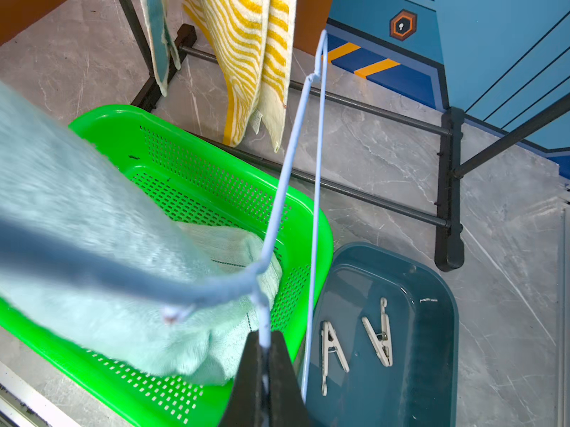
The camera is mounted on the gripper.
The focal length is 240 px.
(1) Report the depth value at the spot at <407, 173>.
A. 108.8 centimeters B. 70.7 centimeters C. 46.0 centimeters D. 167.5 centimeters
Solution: C
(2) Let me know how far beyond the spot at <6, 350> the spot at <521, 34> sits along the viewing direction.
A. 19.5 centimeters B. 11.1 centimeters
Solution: B
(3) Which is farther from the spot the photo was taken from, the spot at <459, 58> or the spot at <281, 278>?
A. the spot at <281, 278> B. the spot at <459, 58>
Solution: B
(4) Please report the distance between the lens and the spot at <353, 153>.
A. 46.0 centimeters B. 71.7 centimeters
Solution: A
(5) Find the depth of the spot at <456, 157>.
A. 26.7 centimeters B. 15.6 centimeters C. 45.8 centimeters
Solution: C
